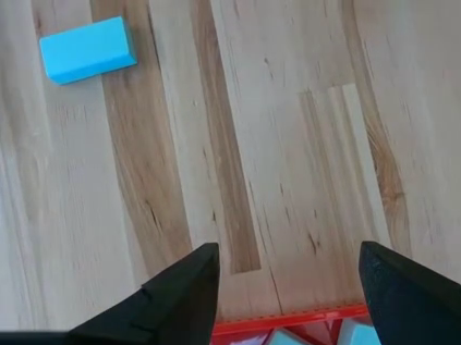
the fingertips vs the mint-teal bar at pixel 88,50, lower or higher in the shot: Lower.
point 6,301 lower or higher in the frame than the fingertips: Lower.
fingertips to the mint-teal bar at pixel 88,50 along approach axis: 0.163 meters.
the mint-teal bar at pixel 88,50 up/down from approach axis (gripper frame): Up by 0.069 meters.
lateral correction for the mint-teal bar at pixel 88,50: Left.
